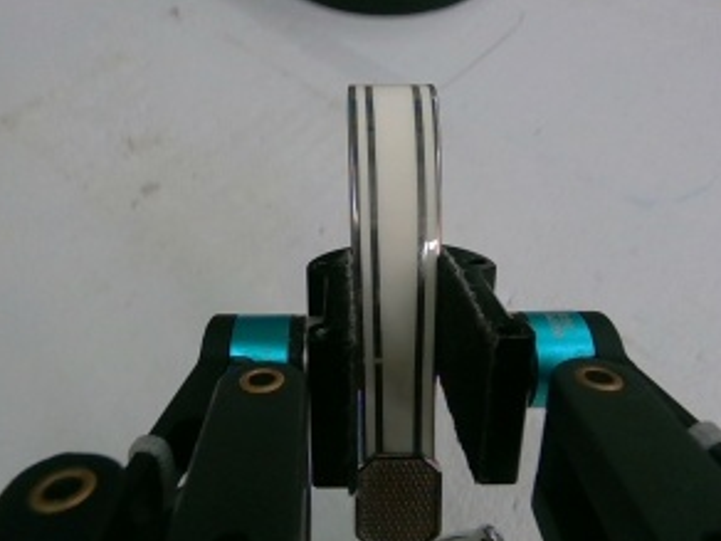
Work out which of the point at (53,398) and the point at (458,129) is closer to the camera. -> point at (53,398)
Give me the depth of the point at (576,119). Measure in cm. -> 26.8
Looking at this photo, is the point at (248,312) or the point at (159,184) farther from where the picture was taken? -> point at (159,184)
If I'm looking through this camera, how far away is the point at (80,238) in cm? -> 22.5
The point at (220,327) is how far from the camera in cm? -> 8.4
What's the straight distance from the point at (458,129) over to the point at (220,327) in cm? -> 20.8
